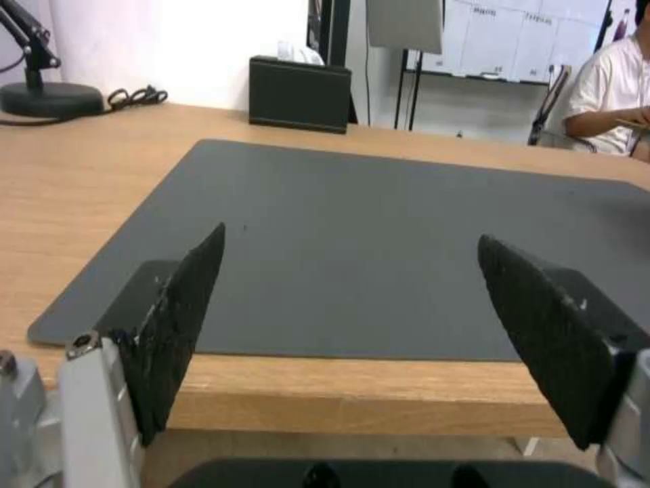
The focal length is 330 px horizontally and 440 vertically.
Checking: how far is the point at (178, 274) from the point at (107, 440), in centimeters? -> 4.1 cm.
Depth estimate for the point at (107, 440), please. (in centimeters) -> 6.0 cm.
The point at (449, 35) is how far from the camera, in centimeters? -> 267.5 cm.
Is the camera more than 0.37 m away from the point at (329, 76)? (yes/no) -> Yes.
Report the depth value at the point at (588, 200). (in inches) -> 20.6 in.
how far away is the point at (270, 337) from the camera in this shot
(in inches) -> 8.6 in.
